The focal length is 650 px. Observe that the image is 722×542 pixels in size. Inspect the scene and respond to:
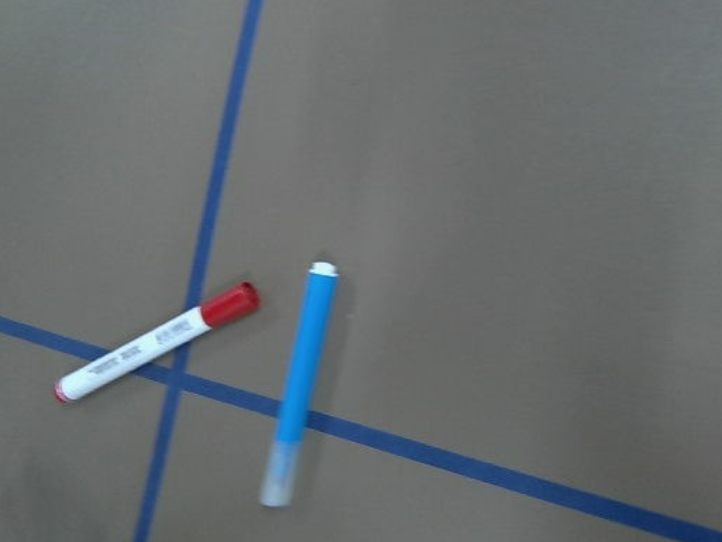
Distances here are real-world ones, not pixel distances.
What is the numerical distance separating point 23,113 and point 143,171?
108 millimetres

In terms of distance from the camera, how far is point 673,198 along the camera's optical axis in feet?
1.02

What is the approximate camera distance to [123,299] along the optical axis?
41.6cm

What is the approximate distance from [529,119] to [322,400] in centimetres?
19.0

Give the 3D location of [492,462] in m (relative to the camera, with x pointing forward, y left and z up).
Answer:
(0.337, -0.068, -0.099)

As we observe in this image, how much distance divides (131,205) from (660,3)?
32.4 cm

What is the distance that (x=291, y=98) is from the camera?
1.255 ft

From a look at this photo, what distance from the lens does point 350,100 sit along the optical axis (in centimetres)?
37.0

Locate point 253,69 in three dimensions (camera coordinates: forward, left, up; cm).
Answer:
(39.2, 6.5, 12.1)

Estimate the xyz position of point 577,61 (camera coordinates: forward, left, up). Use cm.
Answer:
(32.9, -11.1, 10.8)

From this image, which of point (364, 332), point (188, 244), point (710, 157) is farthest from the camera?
point (188, 244)

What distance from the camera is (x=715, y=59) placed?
1.010 ft

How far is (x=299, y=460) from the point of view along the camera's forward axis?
37.2 cm

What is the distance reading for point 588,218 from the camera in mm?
325

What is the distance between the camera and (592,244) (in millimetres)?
324

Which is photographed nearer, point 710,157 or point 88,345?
point 710,157

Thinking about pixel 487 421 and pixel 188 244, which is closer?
pixel 487 421

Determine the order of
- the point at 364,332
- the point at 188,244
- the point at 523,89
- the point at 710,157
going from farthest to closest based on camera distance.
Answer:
the point at 188,244 > the point at 364,332 > the point at 523,89 > the point at 710,157

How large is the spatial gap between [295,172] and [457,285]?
11.6 cm

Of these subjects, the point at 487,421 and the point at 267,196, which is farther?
the point at 267,196

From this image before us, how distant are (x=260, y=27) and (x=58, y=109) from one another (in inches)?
6.06

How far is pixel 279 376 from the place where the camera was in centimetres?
37.8

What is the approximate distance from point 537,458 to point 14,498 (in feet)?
1.12
